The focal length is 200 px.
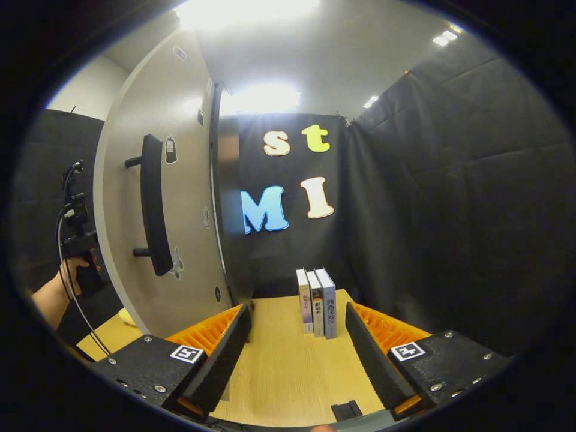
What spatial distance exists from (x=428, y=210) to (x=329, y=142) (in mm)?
844

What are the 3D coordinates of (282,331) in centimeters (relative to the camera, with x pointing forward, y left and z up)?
(56.3, 2.6, -46.0)

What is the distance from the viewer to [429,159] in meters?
0.58

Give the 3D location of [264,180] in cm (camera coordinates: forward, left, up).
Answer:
(112.3, 13.9, 24.2)

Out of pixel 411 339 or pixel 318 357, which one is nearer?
pixel 411 339

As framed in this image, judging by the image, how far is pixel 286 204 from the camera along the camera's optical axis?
1102mm

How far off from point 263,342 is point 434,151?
3.282 feet

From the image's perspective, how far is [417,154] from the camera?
2.065 ft

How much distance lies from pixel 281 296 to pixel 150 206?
40.15 inches

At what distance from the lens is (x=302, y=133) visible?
1210 mm

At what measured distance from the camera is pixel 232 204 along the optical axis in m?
0.57

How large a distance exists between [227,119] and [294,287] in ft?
3.22

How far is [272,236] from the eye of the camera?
1067mm

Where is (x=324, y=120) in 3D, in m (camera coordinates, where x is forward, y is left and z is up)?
(1.246, -0.265, 0.810)

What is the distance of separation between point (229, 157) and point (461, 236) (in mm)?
850

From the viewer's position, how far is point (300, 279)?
22.18 inches

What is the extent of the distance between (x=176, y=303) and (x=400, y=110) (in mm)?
1076

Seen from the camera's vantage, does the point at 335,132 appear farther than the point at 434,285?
Yes

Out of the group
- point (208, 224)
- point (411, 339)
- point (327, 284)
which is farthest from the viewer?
point (327, 284)

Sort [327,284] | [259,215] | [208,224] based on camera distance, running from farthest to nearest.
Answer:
[259,215], [327,284], [208,224]

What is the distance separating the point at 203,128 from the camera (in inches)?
14.67

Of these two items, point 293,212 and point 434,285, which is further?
point 293,212

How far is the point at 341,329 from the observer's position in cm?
53.1
